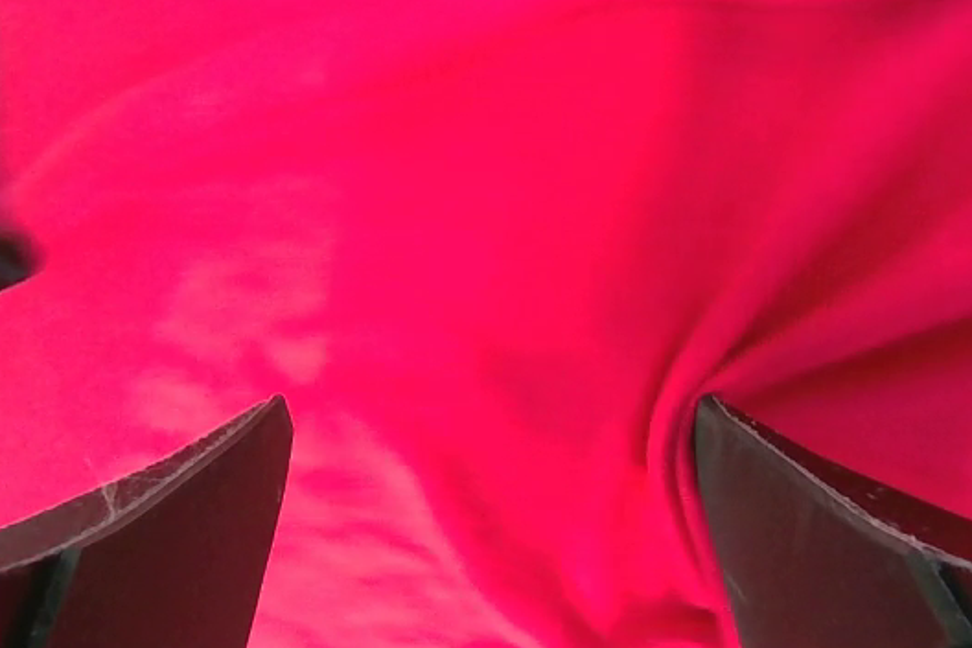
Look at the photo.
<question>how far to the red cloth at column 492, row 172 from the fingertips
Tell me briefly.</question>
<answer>The gap is 5.5 centimeters.</answer>
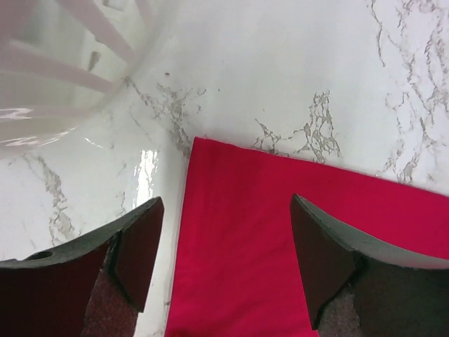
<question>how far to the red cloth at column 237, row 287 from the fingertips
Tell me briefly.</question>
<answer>The gap is 9.6 centimeters.</answer>
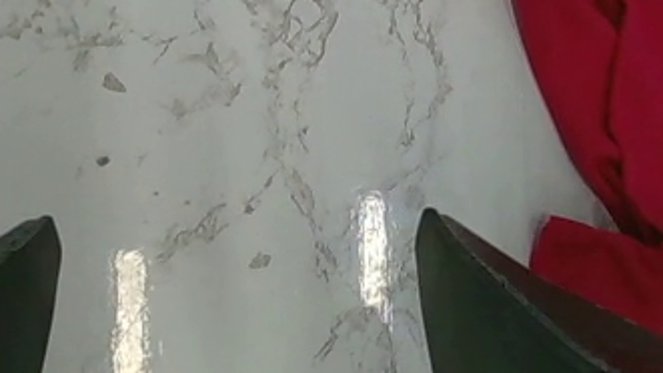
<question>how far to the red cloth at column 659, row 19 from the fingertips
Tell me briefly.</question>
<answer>The gap is 43.1 centimeters.</answer>
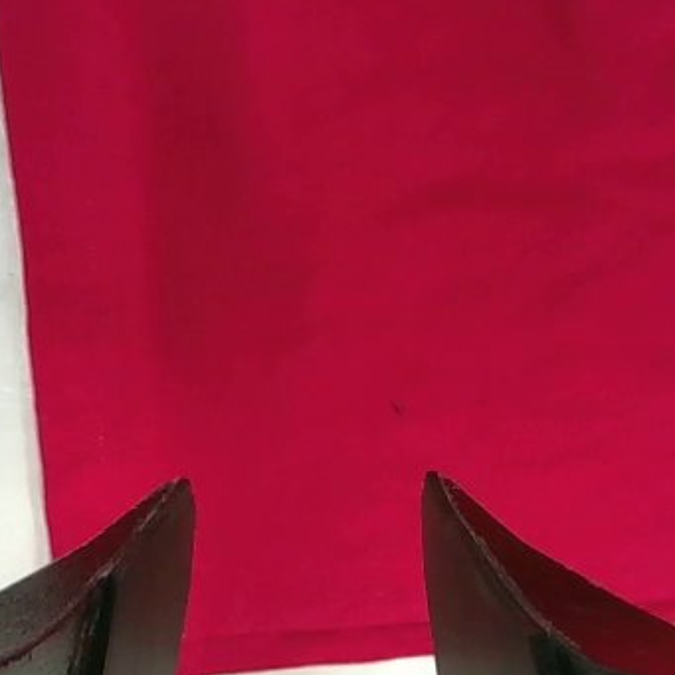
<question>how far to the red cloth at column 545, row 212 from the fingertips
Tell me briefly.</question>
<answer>The gap is 9.7 centimeters.</answer>
